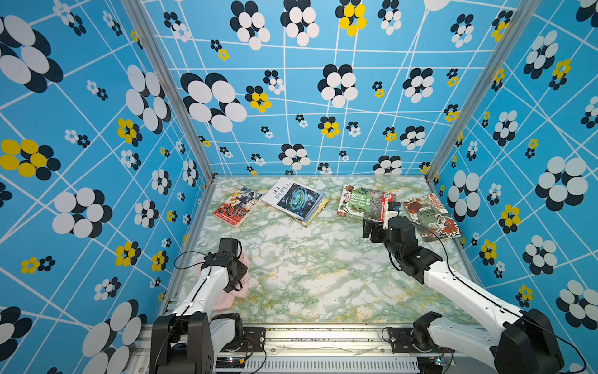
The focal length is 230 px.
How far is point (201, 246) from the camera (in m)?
0.970
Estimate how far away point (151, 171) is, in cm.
81.4
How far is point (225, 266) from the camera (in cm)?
61.1
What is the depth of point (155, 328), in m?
0.412
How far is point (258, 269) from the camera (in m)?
0.907
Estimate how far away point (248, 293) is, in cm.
84.9
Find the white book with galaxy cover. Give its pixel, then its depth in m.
(300, 201), 1.101 m
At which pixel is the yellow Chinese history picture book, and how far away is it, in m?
(305, 223), 1.028 m
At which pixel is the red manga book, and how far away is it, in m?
(239, 205), 1.085 m
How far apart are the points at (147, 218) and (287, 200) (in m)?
0.559
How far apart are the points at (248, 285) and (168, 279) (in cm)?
34.5
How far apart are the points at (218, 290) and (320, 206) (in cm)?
62.9
